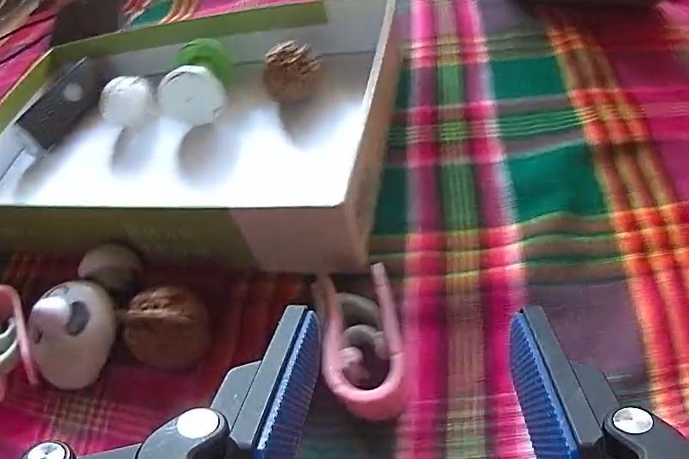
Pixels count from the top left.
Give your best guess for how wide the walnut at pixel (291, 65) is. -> about 2.7 centimetres
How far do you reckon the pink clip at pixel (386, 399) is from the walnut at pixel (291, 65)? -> about 16.5 centimetres
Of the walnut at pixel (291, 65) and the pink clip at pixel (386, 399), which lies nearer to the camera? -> the pink clip
